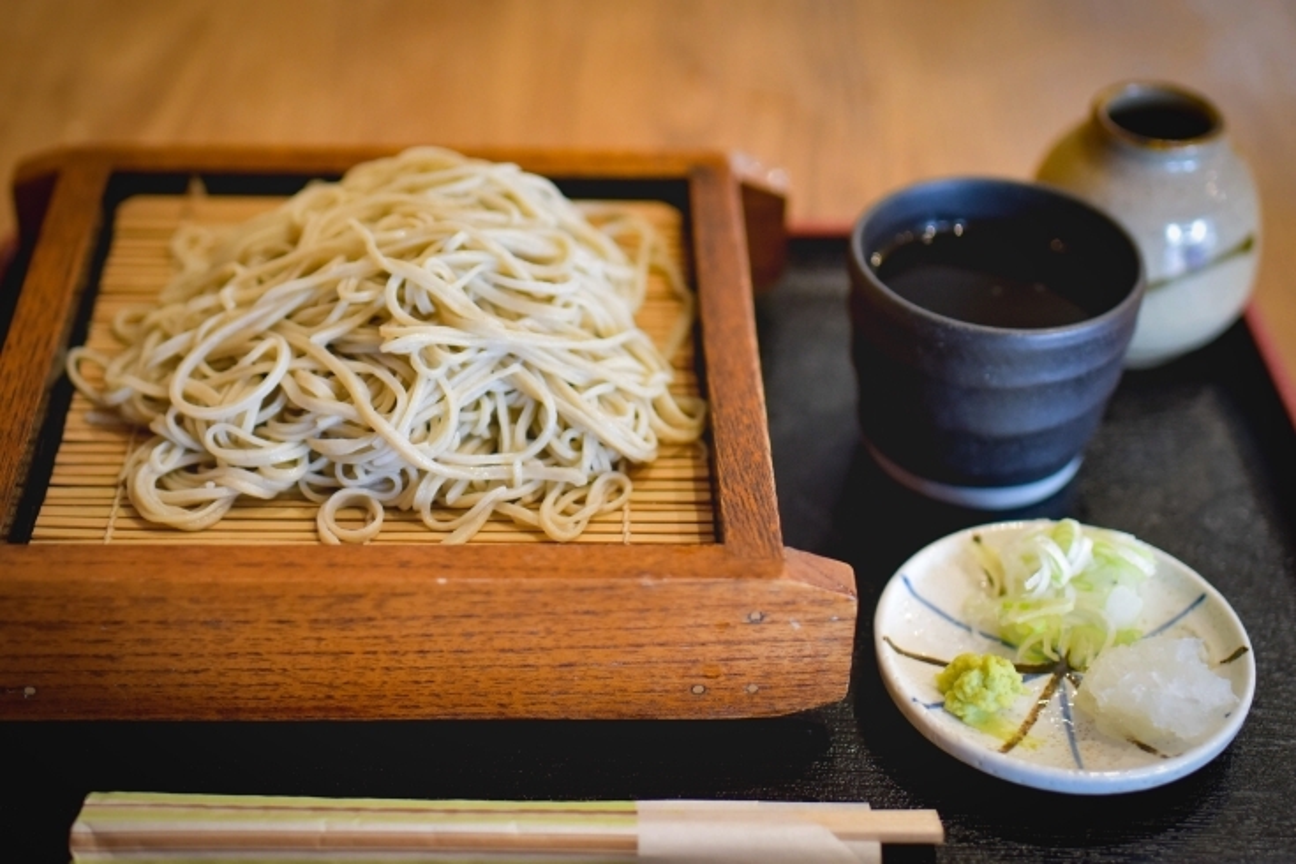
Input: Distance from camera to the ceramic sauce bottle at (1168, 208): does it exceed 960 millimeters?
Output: No.
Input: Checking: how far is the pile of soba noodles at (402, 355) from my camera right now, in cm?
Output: Approximately 50.8 centimeters.
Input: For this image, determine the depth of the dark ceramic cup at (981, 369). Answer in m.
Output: Approximately 0.511 meters.
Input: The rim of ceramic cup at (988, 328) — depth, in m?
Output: Approximately 0.504 meters.
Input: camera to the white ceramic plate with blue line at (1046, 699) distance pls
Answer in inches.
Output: Approximately 19.1 inches.
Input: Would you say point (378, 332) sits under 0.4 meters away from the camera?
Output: No.
